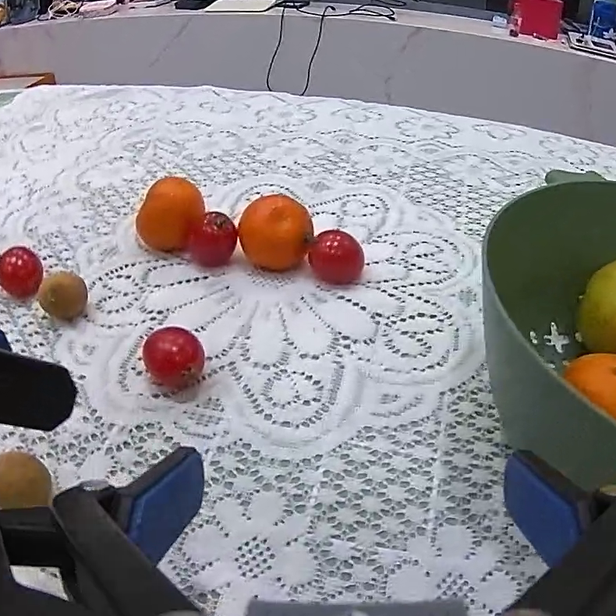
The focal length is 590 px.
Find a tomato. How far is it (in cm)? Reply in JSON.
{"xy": [335, 256], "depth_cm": 32.1}
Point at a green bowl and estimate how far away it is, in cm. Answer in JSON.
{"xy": [552, 235], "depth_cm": 27.2}
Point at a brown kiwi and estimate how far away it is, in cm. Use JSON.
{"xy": [19, 482], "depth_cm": 19.6}
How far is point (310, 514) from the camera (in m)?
0.220
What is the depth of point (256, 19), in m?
1.496
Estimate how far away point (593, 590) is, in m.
0.062
